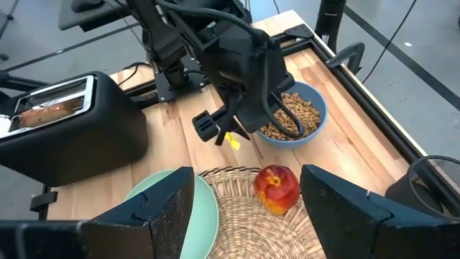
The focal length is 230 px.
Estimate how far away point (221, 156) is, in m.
0.503
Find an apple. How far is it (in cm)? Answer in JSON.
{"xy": [275, 184], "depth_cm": 36.3}
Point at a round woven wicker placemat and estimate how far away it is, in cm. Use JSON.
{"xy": [257, 234], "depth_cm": 40.4}
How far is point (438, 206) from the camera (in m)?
0.374
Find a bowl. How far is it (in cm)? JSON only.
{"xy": [307, 92], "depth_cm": 47.7}
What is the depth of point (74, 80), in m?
0.444
